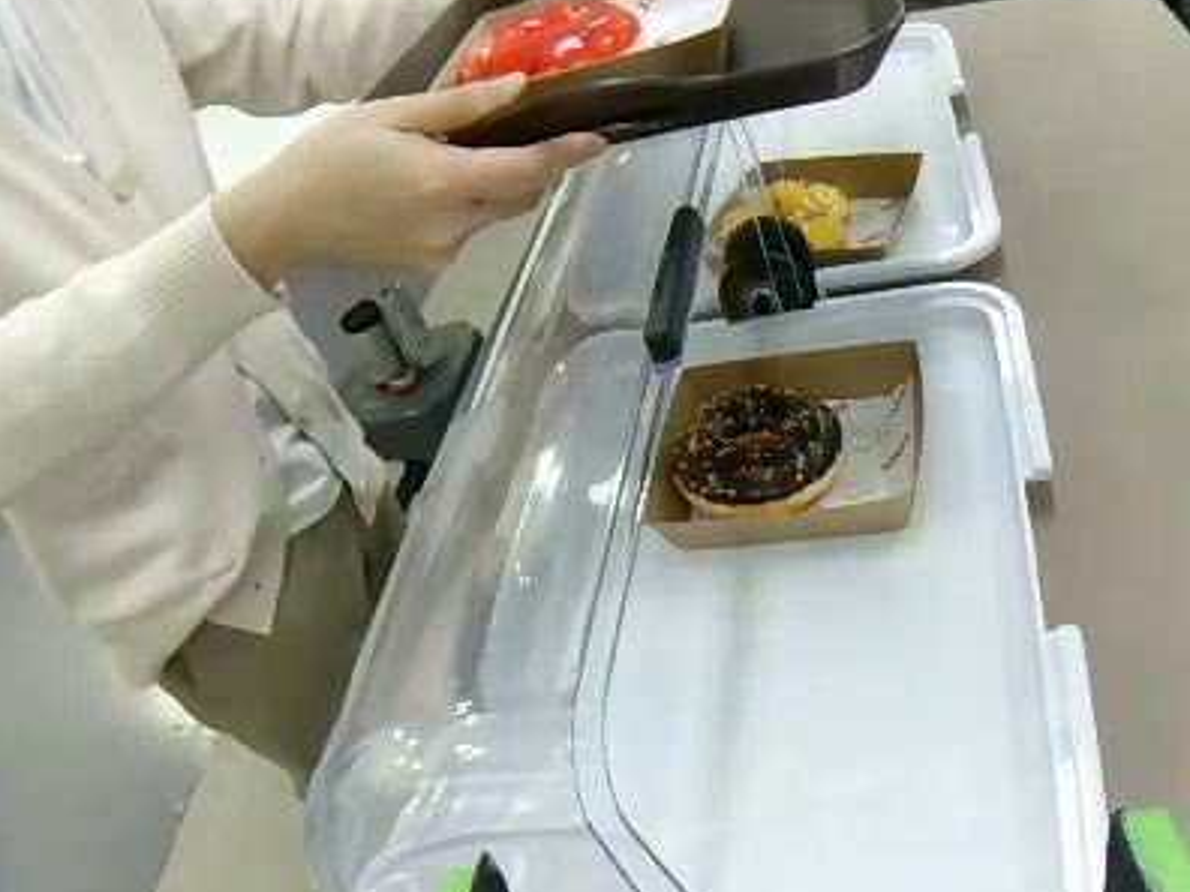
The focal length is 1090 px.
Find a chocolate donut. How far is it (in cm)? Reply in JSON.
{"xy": [761, 446], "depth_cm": 58.1}
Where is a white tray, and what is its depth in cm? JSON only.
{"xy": [854, 746], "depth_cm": 46.6}
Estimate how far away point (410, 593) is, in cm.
35.1
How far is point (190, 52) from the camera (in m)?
0.67
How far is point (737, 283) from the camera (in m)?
0.67
